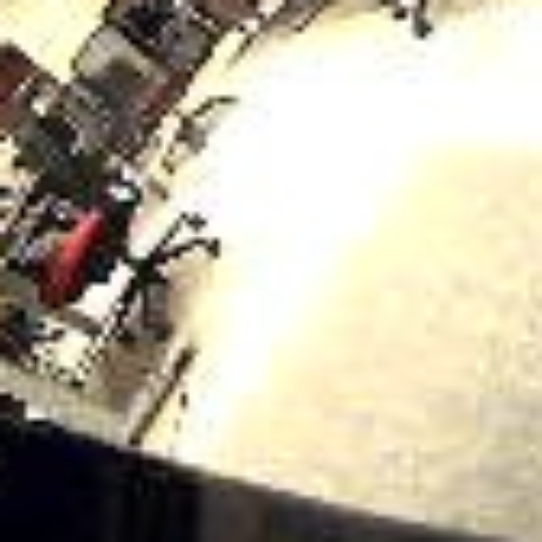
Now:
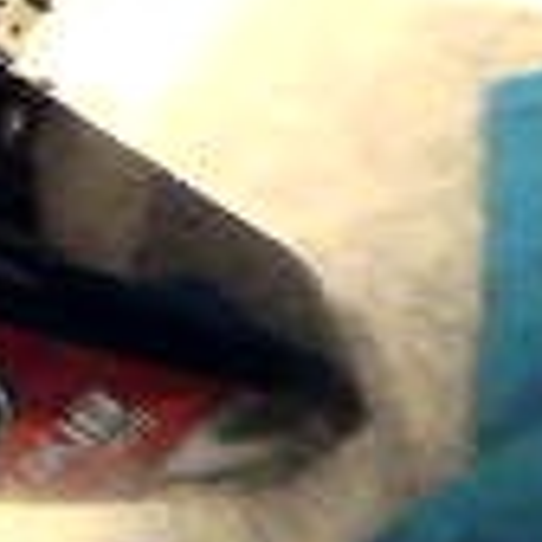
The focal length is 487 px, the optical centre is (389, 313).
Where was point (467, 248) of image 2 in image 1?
out of view
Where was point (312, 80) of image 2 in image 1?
[498, 275]
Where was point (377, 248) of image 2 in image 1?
out of view
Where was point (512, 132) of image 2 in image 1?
out of view
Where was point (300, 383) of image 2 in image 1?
out of view
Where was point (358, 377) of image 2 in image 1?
out of view
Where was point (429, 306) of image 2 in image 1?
out of view
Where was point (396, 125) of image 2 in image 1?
out of view
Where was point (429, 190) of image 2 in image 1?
out of view
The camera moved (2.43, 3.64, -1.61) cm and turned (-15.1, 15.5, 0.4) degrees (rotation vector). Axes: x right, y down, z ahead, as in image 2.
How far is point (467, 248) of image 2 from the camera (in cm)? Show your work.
Match in image 1: out of view, so can't triangulate
Estimated depth ≈ 14.7 cm
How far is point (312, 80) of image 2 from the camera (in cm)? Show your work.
Match in image 1: (498, 275)
Lens distortion: too large to triangulate
Estimated depth ≈ 19.2 cm
